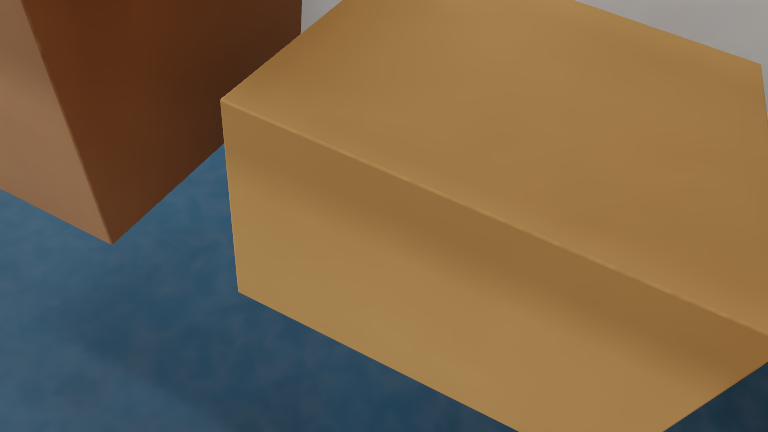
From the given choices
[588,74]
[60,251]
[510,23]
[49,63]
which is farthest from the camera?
[60,251]

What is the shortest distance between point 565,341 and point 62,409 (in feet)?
2.527

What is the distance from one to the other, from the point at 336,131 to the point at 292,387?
640mm

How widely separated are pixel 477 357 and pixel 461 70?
0.708 feet

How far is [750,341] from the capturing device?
0.284 metres

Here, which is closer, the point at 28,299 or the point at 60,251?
the point at 28,299

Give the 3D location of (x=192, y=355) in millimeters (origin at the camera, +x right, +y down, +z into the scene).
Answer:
(-315, 229, 875)

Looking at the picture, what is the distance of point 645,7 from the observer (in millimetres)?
954

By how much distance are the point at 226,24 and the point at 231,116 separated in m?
0.239

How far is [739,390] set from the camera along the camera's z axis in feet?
3.242

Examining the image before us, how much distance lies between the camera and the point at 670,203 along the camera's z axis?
33.3 cm

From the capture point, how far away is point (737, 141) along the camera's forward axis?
39.1 centimetres

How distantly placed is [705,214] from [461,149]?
15.6 cm

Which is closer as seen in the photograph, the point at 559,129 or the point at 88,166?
the point at 559,129

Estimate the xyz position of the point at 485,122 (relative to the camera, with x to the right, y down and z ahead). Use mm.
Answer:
(69, -63, 360)

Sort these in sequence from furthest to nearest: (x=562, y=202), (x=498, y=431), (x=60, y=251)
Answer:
(x=60, y=251) > (x=498, y=431) > (x=562, y=202)

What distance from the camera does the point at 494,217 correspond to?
303mm

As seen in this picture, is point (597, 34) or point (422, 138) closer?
point (422, 138)

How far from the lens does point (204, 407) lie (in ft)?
2.699

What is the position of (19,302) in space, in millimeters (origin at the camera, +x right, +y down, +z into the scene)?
(-609, 145, 890)

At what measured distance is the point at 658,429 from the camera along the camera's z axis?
36.6 centimetres

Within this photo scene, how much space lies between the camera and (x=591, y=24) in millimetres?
482

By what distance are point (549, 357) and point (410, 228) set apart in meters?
0.134
